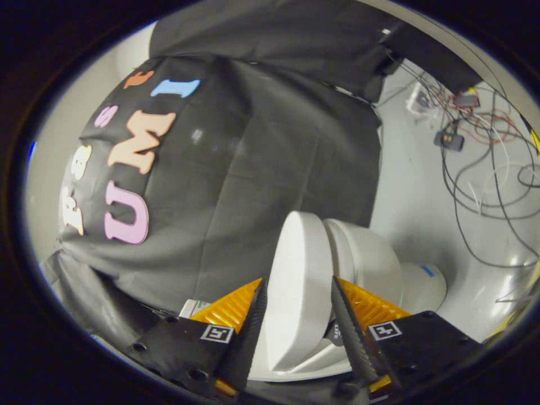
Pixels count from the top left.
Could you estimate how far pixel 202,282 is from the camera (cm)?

It's roughly 69.9 cm from the lens.

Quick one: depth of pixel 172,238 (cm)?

It's roughly 71.6 cm from the lens.

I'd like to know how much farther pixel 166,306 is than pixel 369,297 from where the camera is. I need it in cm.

Around 56.3 cm, I think.

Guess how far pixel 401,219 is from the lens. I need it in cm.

That's 53.9 cm.

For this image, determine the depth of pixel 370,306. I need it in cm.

Roughly 8.3 cm.

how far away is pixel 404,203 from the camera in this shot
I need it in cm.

That's 54.4 cm.

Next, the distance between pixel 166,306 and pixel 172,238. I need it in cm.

I get 41.1 cm.

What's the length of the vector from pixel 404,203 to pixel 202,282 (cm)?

Estimated: 90.2 cm.

